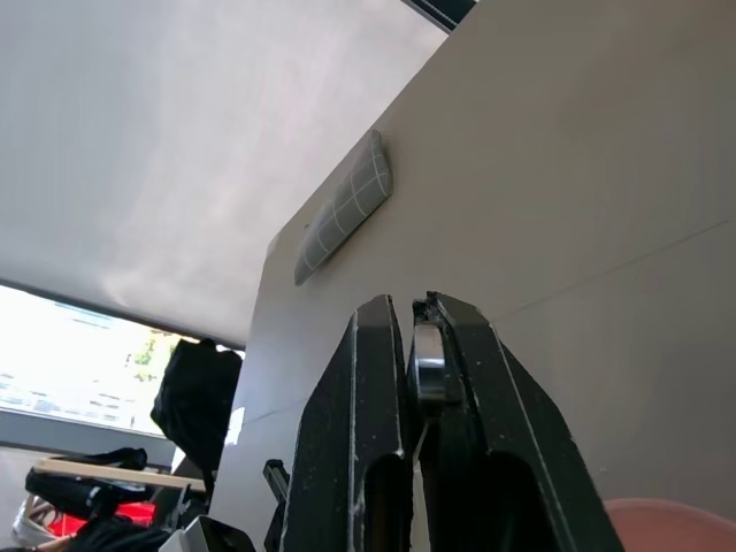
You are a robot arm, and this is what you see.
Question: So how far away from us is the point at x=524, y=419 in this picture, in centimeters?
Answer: 6.1

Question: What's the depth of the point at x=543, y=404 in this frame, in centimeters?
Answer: 6.4

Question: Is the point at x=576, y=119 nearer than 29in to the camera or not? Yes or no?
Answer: yes

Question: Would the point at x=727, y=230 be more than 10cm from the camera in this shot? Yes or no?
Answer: yes

